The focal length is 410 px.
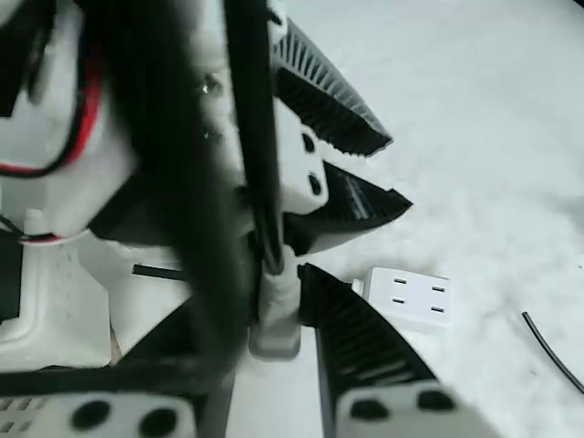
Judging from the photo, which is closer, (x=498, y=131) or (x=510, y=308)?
(x=510, y=308)

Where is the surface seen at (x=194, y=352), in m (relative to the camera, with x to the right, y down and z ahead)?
(-0.020, 0.031, 0.092)

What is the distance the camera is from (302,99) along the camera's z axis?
0.117 meters

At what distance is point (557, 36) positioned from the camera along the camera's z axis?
385 mm

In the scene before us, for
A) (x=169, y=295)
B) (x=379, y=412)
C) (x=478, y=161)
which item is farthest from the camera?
(x=478, y=161)

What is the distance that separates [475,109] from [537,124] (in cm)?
4.8

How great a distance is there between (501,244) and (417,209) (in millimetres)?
57

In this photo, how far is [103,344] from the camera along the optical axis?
0.211 m

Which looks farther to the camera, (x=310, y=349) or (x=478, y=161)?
(x=478, y=161)

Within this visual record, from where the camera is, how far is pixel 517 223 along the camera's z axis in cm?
27.9

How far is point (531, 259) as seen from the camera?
266 mm

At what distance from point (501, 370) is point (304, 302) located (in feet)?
0.553

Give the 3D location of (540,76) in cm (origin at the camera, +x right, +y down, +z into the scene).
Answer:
(21.8, -11.7, 35.6)

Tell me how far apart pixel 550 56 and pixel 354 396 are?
1.338ft

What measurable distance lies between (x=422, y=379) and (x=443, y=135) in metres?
0.269

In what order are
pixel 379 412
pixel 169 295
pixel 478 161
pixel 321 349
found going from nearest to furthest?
pixel 379 412 < pixel 321 349 < pixel 169 295 < pixel 478 161

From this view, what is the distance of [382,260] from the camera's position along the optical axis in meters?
0.262

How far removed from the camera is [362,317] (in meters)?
0.105

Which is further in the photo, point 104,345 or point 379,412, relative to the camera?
point 104,345

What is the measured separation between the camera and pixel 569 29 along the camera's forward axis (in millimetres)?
393

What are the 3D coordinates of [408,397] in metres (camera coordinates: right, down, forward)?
(0.022, 0.034, 0.077)

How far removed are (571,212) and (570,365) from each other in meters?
0.107

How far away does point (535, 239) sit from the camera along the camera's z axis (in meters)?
0.273
